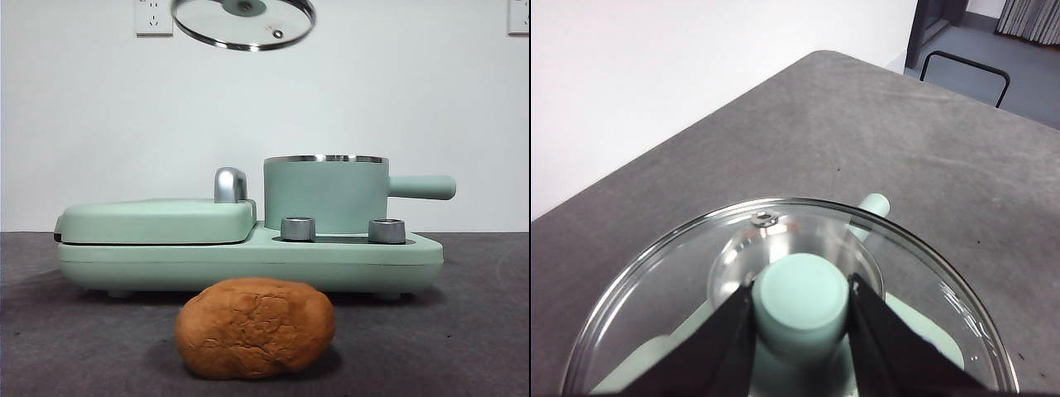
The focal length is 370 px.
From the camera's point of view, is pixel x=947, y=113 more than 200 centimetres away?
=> No.
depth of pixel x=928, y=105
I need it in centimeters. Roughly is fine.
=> 79
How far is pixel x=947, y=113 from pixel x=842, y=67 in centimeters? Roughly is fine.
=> 27
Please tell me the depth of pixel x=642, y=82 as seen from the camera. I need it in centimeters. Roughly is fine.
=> 59
